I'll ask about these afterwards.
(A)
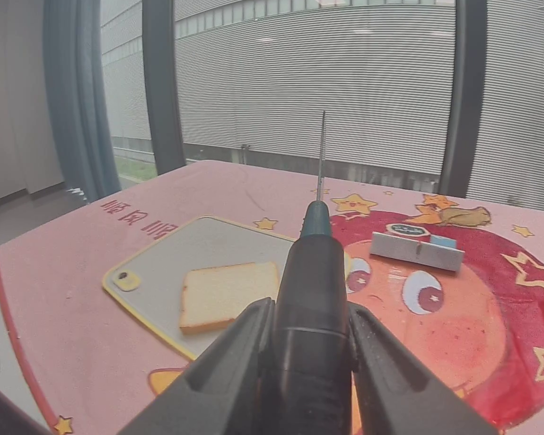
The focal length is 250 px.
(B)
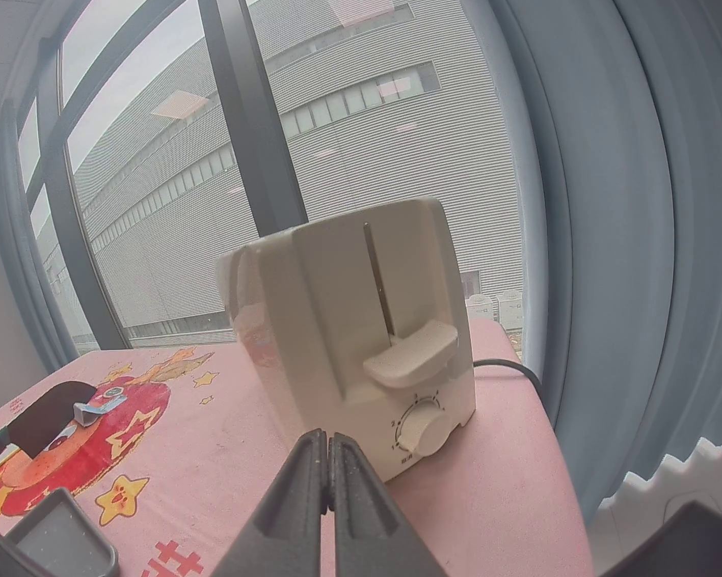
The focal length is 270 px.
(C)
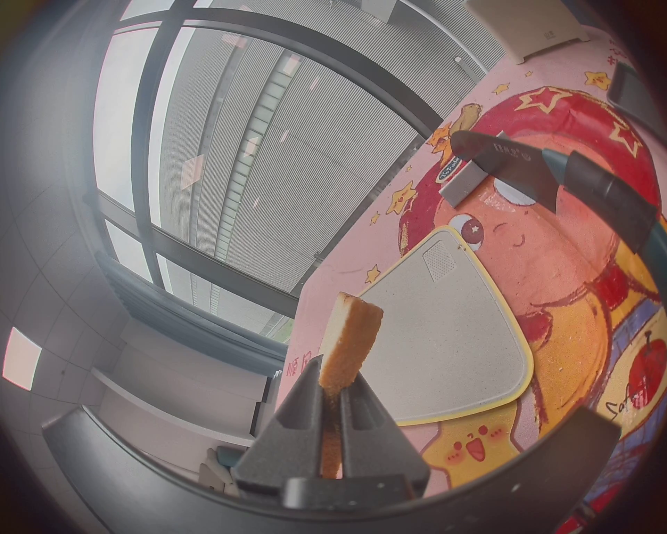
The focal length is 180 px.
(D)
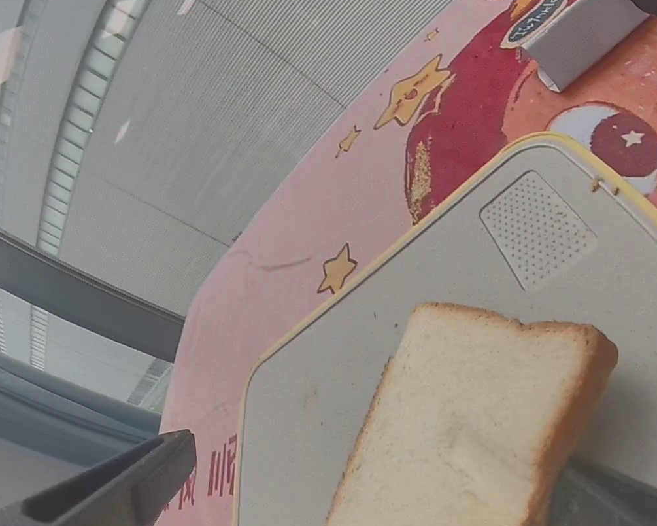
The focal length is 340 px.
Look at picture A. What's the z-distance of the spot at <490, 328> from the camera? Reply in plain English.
Estimated at 17.1 centimetres.

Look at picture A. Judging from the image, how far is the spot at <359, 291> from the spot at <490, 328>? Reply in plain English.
approx 13.7 centimetres

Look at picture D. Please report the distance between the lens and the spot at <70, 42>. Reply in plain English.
It's 59.2 centimetres away.

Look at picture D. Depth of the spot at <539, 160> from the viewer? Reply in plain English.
The spot at <539, 160> sits about 12.0 centimetres away.

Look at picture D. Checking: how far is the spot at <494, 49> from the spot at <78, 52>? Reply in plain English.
Looks like 88.2 centimetres.

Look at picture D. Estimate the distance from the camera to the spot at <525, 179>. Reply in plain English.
It's 12.3 centimetres away.

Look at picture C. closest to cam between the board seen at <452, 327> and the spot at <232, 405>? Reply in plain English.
The board seen at <452, 327> is nearer the lens.

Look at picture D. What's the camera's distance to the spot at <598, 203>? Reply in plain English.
Estimated at 9.2 centimetres.

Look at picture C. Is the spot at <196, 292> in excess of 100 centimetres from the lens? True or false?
true

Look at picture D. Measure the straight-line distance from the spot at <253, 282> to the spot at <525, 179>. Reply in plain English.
About 25.8 centimetres, straight-line.

